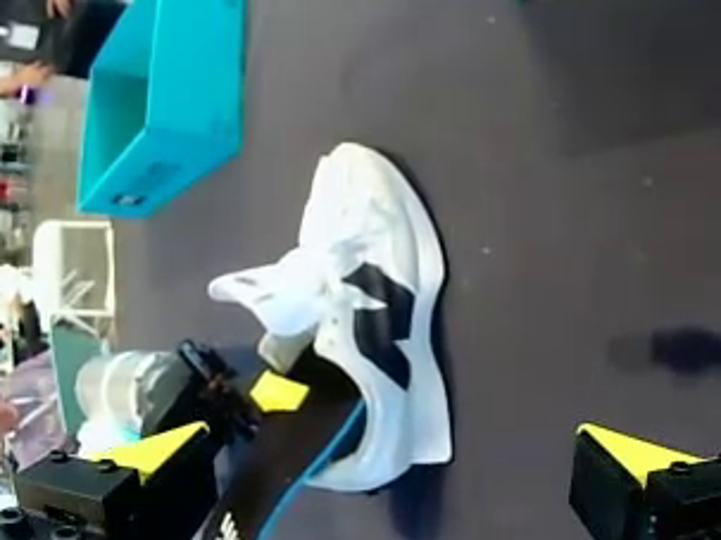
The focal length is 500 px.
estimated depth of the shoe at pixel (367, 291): 376 mm
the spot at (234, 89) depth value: 636 mm
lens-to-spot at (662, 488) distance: 71 mm
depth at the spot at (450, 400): 396 mm
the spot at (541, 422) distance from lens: 339 mm
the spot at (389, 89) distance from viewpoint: 451 mm
